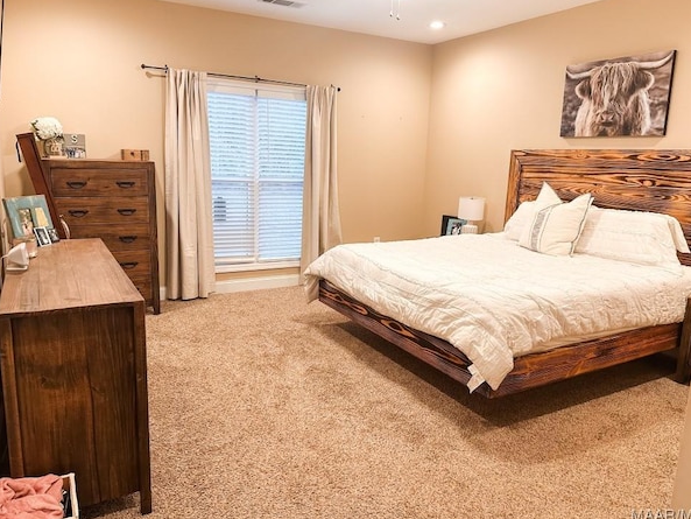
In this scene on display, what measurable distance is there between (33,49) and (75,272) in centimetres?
283

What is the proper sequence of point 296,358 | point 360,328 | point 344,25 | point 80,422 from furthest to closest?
point 344,25 → point 360,328 → point 296,358 → point 80,422

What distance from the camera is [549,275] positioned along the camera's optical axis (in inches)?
120

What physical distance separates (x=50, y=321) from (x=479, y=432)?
2.04 m

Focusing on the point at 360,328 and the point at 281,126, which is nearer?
the point at 360,328

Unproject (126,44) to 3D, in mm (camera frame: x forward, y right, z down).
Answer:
(4194, -1910, -1869)

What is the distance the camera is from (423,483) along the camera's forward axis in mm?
2115

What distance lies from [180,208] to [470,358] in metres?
3.15

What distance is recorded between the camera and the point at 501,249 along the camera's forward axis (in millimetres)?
3939

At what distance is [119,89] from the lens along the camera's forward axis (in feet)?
13.9

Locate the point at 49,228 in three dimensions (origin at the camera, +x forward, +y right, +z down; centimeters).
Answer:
(276, -169, -18)

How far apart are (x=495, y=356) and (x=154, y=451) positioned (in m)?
1.67

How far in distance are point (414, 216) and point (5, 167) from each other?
4185 millimetres

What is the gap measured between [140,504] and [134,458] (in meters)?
0.22

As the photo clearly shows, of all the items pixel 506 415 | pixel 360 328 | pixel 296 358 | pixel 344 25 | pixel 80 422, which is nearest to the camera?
pixel 80 422

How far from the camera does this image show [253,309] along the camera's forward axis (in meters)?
4.45

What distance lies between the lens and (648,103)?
3.64m

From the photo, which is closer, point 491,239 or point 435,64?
point 491,239

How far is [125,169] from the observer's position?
3.93 meters

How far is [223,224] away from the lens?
16.1ft

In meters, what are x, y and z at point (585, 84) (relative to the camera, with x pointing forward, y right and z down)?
(4.06, 2.01, -1.46)

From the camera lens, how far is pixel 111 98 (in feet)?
13.8
